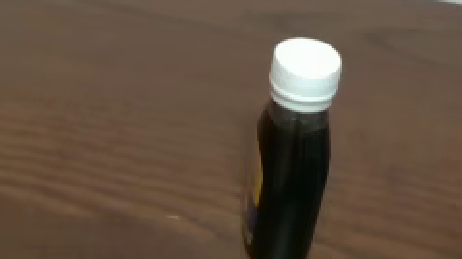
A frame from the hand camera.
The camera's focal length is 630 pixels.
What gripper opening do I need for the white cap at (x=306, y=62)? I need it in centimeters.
2.8 centimeters.
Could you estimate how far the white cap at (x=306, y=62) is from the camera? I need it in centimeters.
26.2 centimeters.
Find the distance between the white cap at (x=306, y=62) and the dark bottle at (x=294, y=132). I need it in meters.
0.031 meters.
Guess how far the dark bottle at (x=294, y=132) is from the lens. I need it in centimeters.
27.0 centimeters.
